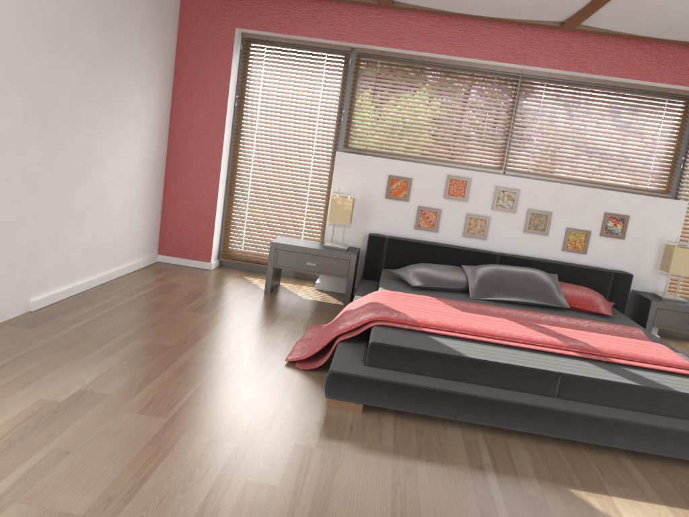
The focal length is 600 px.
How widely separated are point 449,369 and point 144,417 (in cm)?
139

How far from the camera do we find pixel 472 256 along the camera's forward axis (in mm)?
4877

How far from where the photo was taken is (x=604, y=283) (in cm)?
481

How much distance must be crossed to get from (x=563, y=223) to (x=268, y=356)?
287 centimetres

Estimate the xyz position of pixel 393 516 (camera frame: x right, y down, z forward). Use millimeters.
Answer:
(167, 873, 2018)

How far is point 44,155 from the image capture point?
11.4 feet

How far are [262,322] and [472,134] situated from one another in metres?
2.54

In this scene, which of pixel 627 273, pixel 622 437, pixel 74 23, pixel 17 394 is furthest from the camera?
pixel 627 273

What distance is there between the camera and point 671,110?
5009 mm

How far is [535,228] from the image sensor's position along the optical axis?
4.98 m

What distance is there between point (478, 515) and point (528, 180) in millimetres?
3393

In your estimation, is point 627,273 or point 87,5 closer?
point 87,5

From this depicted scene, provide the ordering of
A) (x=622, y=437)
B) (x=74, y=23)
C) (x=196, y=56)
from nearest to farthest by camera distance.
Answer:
1. (x=622, y=437)
2. (x=74, y=23)
3. (x=196, y=56)

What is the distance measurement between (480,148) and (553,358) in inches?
102

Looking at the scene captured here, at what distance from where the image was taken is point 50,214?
363cm

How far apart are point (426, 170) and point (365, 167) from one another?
1.68 ft

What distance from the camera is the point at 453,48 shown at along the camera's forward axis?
4.91 meters

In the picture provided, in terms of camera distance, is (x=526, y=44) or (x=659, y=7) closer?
(x=659, y=7)

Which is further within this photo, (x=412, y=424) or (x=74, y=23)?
(x=74, y=23)

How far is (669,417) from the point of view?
2798mm

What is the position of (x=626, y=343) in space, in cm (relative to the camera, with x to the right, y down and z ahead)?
(159, 48, 336)

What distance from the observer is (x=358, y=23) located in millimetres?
4952

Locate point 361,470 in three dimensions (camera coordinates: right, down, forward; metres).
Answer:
(0.07, 0.81, 2.28)
